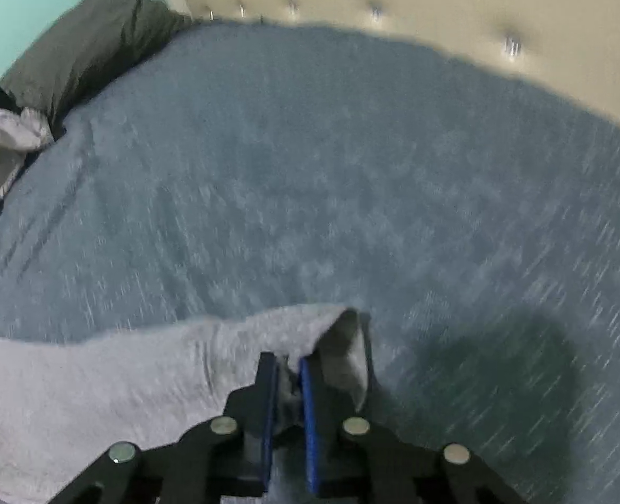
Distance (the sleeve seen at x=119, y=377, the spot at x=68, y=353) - 7.0 centimetres.
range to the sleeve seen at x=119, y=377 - 15.8 centimetres.
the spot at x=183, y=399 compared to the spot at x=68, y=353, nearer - The spot at x=183, y=399.
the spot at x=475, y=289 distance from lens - 14.6 centimetres.
